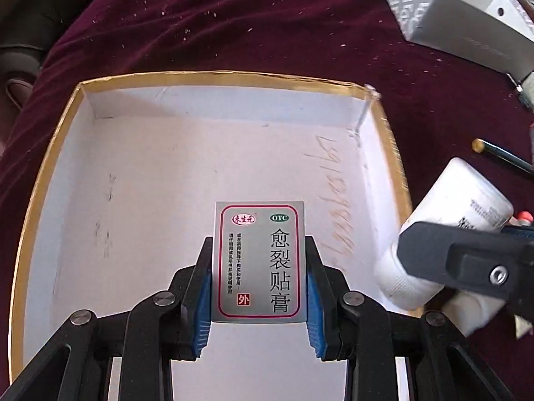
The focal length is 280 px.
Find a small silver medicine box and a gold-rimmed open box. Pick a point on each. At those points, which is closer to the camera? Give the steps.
Small silver medicine box: at (259, 262), depth ≈ 9.3 cm
Gold-rimmed open box: at (145, 78), depth ≈ 18.2 cm
Depths: 9.3 < 18.2
Answer: small silver medicine box
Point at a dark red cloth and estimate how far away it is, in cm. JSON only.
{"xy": [232, 17], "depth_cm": 27.8}
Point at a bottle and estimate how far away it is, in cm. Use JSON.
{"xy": [454, 192], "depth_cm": 7.0}
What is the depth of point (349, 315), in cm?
7.0
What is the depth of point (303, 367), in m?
0.138
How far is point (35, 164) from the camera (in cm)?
17.1
